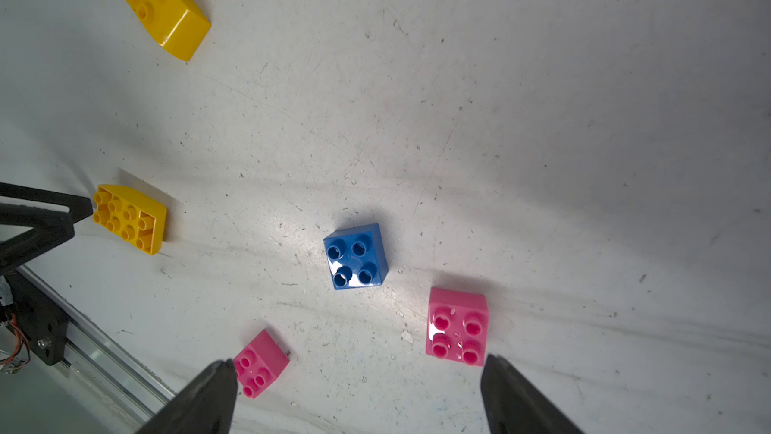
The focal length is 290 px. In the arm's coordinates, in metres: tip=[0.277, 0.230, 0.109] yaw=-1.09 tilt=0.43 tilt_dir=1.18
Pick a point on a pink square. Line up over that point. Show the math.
Pink square: pixel (458, 327)
Going straight down, the gripper lands at: (401, 273)
Offset right in the image ≈ 0.035 m
Offset up in the image ≈ -0.019 m
Image right, in the arm's axes = (cos(yaw), sin(yaw)) = (cos(-1.09), sin(-1.09)) = (0.462, -0.887)
Image up, in the arm's axes = (-sin(yaw), cos(yaw)) = (0.887, 0.462)
Move = offset right · image right + offset up · image up = 0.035 · (0.462, -0.887) + (-0.019) · (0.887, 0.462) = (-0.001, -0.040) m
Goal = tip + move = (0.277, 0.230) + (-0.001, -0.040) = (0.276, 0.190) m
Distance to move = √((-0.001)² + (-0.040)²) = 0.040 m
Lined up before moving (within 0.02 m)? 0.040 ≥ 0.02, so no
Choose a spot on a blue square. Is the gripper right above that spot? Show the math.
Blue square: pixel (356, 256)
Going straight down, the gripper lands at: (401, 273)
Offset right in the image ≈ -0.023 m
Offset up in the image ≈ 0.014 m
Image right, in the arm's axes = (cos(yaw), sin(yaw)) = (cos(-1.09), sin(-1.09)) = (0.462, -0.887)
Image up, in the arm's axes = (-sin(yaw), cos(yaw)) = (0.887, 0.462)
Move = offset right · image right + offset up · image up = -0.023 · (0.462, -0.887) + 0.014 · (0.887, 0.462) = (0.002, 0.027) m
Goal = tip + move = (0.277, 0.230) + (0.002, 0.027) = (0.279, 0.257) m
Distance to move = √(0.002² + 0.027²) = 0.027 m
Lined up (within 0.02 m)? 0.027 ≥ 0.02, so no
